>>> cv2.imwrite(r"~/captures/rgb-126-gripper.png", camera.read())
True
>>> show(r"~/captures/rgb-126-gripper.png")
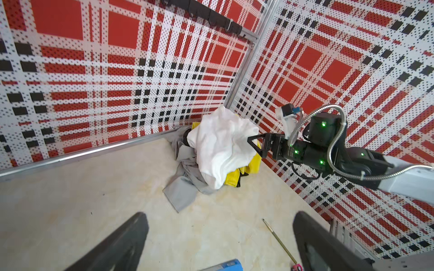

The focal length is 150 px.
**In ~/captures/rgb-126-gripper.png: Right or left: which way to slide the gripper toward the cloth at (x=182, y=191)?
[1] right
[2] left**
2

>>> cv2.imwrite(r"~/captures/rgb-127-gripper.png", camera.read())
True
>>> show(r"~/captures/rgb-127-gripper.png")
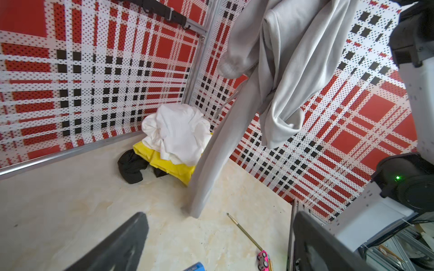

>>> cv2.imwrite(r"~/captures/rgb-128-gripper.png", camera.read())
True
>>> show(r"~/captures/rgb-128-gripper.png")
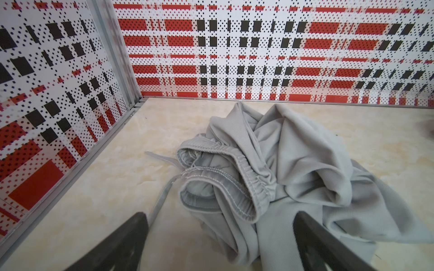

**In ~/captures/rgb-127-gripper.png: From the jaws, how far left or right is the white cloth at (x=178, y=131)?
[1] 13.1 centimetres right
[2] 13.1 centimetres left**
2

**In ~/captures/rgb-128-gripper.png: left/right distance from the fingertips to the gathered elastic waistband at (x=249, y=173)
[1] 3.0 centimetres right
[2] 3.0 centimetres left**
1

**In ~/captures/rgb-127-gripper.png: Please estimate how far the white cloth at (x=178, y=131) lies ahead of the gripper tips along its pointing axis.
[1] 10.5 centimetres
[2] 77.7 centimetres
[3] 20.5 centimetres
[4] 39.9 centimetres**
4

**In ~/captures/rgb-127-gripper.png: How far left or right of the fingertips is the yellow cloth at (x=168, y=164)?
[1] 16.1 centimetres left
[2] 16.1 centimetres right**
1

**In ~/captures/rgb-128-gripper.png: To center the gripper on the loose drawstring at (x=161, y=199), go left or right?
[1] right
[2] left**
2

